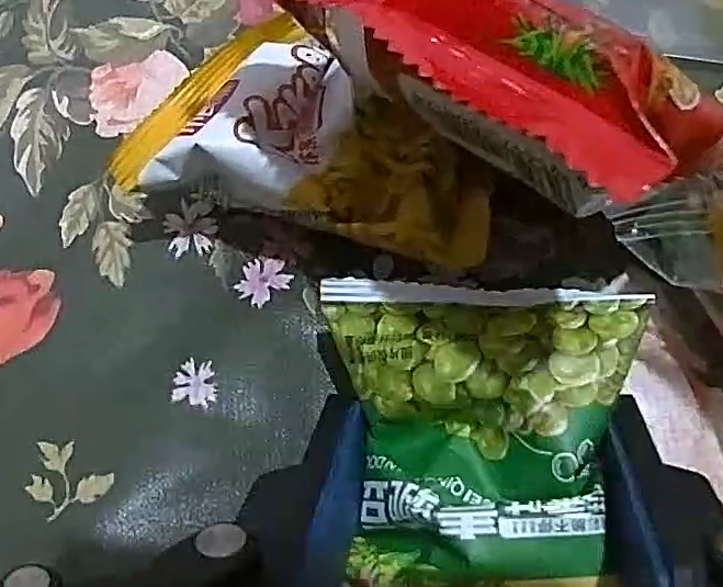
Where in the image can you see a green pea packet? Don't guess: give can't see it if it isn't shown.
[485, 413]
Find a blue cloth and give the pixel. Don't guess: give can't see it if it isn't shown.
can't see it
Give the depth of the surface at [447, 209] relative to the camera. Use centimeters. Round it. Spell it out.
thirteen centimetres
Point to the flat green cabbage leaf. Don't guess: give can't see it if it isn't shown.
can't see it
